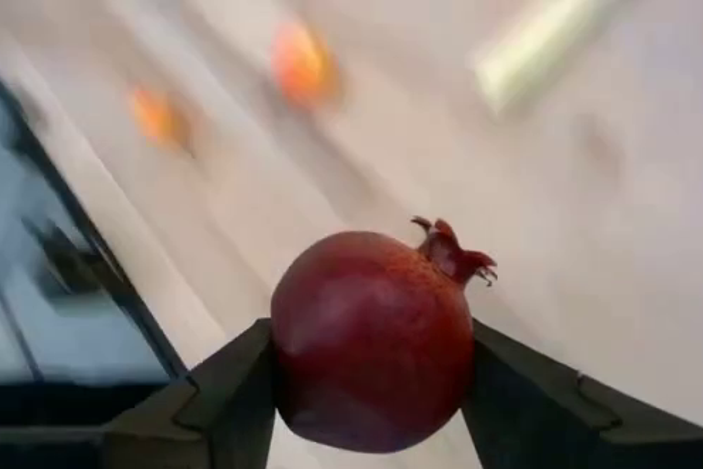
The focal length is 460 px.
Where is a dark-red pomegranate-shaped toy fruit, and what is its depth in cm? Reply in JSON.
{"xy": [373, 340], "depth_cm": 8.3}
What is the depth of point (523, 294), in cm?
19.1
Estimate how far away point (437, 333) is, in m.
0.085
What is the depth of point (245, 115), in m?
0.263
